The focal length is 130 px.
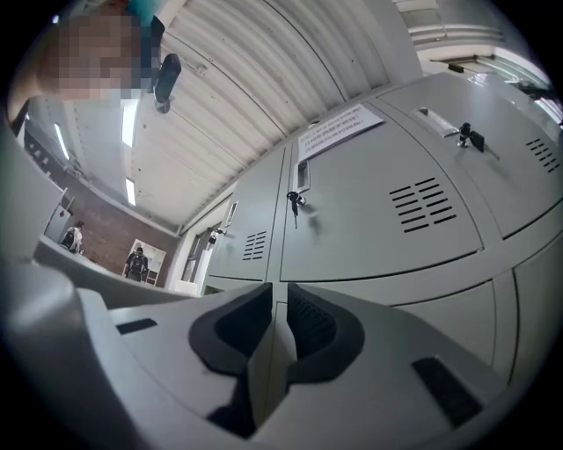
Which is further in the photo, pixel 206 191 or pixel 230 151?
pixel 206 191

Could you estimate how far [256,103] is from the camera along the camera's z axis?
105.3cm

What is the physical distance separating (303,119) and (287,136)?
0.885 feet

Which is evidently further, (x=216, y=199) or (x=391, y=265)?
(x=216, y=199)

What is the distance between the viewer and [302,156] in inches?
12.54

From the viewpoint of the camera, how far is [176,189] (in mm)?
2261

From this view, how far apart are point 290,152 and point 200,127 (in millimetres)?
1623

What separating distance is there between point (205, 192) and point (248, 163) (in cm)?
120.5

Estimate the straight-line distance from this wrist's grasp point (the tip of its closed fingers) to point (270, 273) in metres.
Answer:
0.118

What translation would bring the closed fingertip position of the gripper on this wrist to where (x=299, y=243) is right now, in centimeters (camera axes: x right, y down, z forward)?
(3.7, -1.9, 10.2)

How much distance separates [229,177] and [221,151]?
1.492 ft

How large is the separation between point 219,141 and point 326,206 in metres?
1.781

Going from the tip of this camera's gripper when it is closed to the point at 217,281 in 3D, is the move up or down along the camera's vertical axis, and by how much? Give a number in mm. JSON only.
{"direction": "down", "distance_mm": 108}

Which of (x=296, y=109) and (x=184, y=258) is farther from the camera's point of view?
(x=184, y=258)

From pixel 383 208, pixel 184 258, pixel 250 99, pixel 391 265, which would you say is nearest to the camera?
pixel 391 265

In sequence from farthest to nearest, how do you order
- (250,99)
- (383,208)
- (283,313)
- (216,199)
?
(216,199)
(250,99)
(283,313)
(383,208)

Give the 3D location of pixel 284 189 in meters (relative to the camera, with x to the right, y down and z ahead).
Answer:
(0.008, -0.076, 0.306)

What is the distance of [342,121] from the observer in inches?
10.88

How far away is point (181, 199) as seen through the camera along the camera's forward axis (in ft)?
8.305

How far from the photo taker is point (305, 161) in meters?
0.300

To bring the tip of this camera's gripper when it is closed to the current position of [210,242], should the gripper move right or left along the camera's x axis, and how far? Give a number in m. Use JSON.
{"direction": "left", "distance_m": 0.213}

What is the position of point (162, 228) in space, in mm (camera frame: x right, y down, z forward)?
(-3658, 199, 3301)

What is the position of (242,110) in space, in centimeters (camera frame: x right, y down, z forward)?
(-40.1, -116.0, 111.5)

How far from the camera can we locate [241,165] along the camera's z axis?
5.773 ft

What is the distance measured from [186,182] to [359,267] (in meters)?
2.770

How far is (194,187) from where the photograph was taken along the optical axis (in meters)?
2.204

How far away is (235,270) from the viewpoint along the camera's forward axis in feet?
0.950
